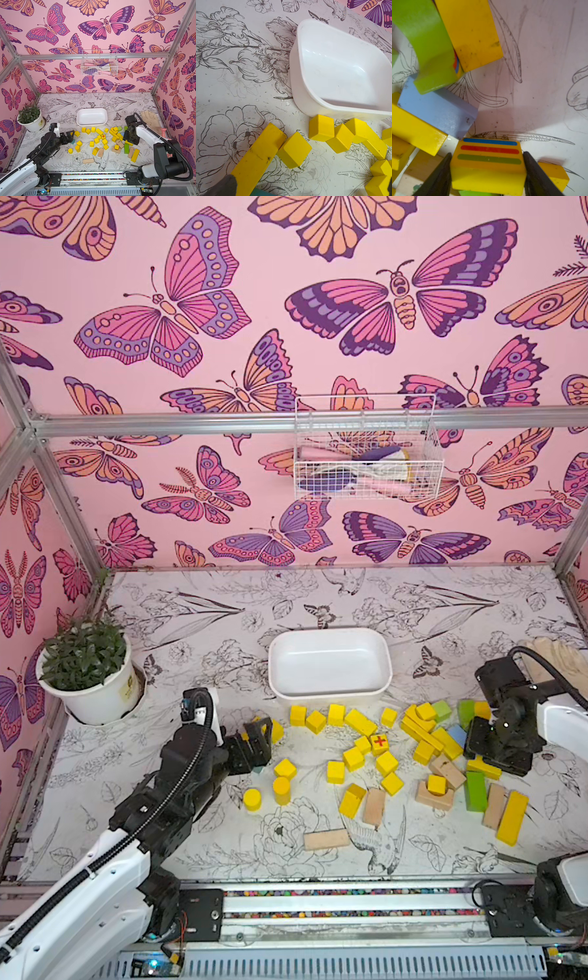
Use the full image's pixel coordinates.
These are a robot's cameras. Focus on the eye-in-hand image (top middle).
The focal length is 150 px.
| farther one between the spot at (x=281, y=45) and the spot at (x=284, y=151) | The spot at (x=281, y=45). |
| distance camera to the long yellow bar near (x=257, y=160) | 189 mm. |
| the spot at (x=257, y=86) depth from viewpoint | 248 mm. |
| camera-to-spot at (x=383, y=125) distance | 331 mm. |
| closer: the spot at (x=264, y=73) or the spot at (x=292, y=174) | The spot at (x=292, y=174). |
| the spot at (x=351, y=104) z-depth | 313 mm. |
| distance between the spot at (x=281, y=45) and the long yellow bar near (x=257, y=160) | 203 mm. |
